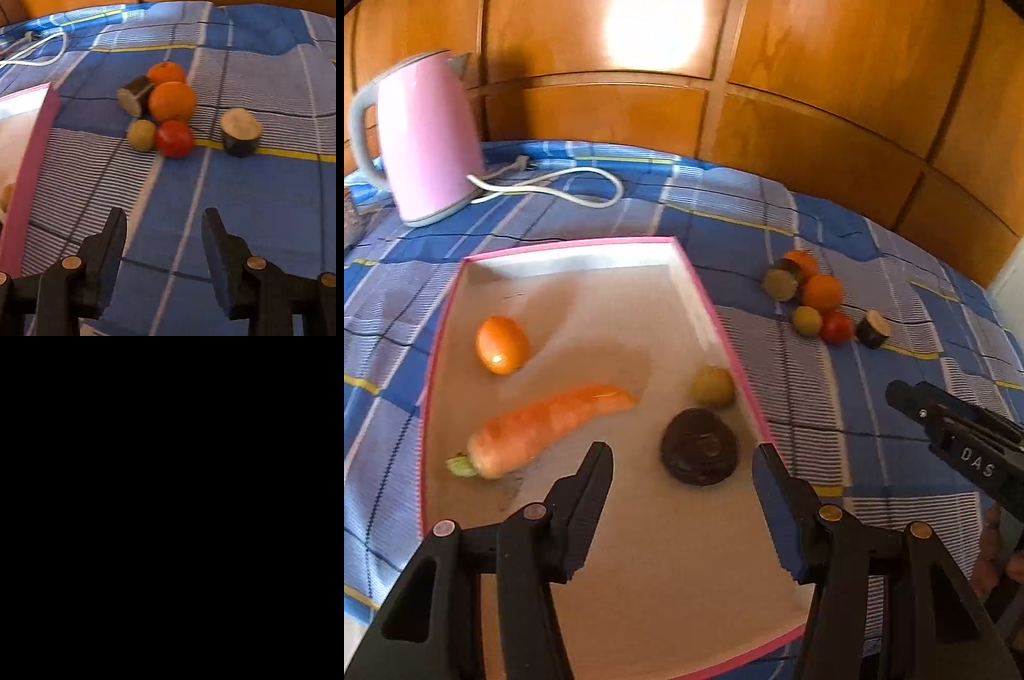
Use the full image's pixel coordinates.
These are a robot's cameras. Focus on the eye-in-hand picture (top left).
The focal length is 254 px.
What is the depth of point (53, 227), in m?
0.176
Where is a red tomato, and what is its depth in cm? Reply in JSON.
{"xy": [175, 138], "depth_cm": 19.4}
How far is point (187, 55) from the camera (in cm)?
30.4
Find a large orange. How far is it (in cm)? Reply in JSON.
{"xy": [171, 101], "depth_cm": 21.1}
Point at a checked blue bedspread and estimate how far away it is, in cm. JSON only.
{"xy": [313, 115], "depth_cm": 20.7}
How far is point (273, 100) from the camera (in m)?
0.229
